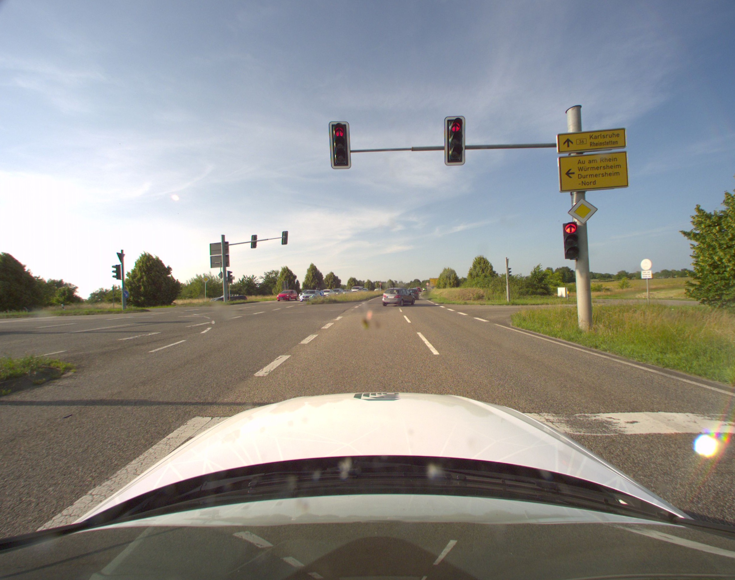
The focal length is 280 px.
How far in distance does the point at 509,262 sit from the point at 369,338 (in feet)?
66.5

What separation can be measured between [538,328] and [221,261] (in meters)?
30.0

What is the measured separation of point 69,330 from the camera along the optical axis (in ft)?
37.4

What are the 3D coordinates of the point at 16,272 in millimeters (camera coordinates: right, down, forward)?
(-44649, -1934, 34477)

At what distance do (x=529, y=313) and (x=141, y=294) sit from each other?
46.0 m

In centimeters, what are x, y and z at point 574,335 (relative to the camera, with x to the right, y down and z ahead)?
(575, 133, 783)

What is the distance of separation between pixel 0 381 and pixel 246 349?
376 cm

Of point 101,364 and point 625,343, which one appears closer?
point 101,364

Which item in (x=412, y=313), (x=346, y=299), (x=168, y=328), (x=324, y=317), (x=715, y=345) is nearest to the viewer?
(x=715, y=345)

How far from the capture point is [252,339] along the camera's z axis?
28.0 feet

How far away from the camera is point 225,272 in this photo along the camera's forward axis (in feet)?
95.4

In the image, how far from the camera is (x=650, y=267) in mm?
14913

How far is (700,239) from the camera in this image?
38.0 ft

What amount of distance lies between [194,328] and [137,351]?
14.8ft

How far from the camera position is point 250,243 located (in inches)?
1137

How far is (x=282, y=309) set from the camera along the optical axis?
848 inches

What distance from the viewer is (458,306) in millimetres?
22812

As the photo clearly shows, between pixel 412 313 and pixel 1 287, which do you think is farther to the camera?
pixel 1 287

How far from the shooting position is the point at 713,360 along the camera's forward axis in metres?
5.06

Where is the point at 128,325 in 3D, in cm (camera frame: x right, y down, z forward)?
(-1131, 169, 1271)

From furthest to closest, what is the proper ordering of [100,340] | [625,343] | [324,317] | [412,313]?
1. [412,313]
2. [324,317]
3. [100,340]
4. [625,343]

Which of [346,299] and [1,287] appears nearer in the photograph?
[346,299]

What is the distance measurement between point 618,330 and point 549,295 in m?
23.3
